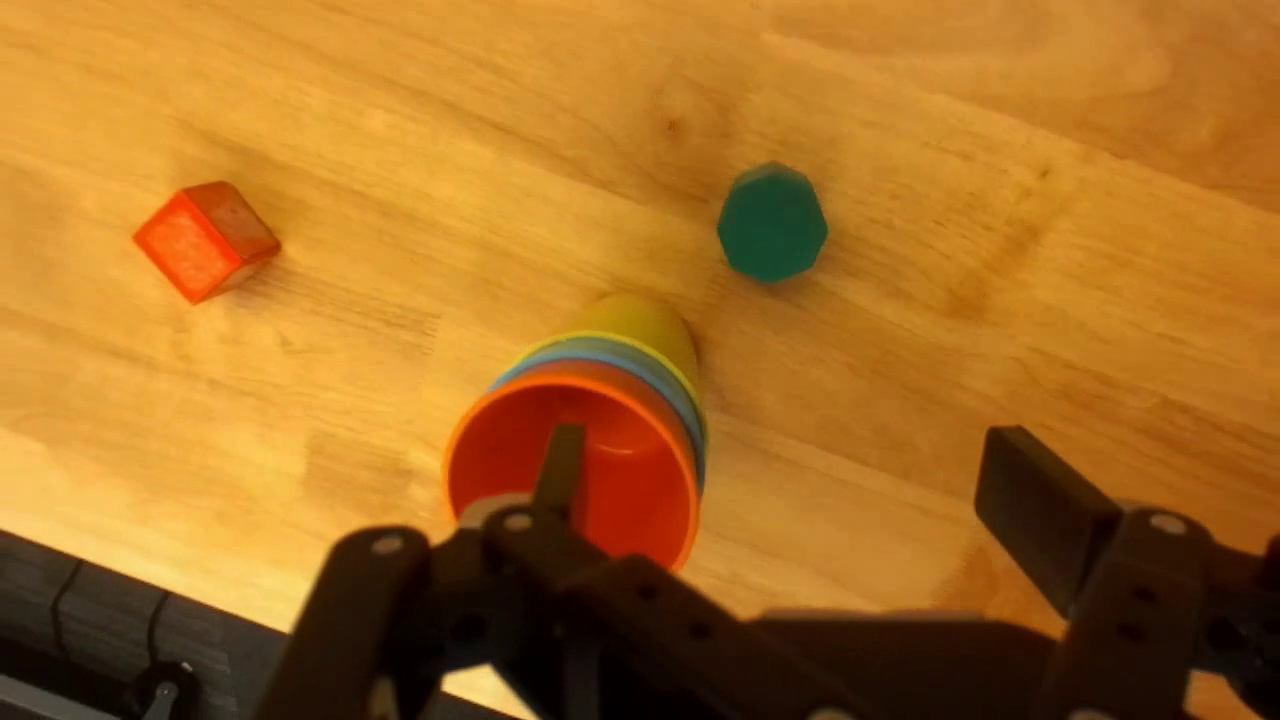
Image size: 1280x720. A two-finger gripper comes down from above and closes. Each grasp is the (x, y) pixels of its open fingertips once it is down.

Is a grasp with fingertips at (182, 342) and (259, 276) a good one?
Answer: No

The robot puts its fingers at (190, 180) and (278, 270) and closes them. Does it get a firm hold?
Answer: Yes

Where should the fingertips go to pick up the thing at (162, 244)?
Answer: [[131, 200], [314, 267]]

